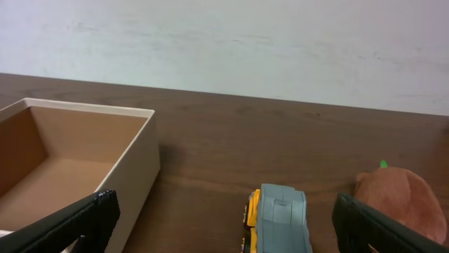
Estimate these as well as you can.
Query: Does the brown plush toy appear on the right-hand side relative to the gripper? Yes or no?
Result: yes
Query: How far does the hand have to reach forward to get level with the brown plush toy?
Result: ~4.5 inches
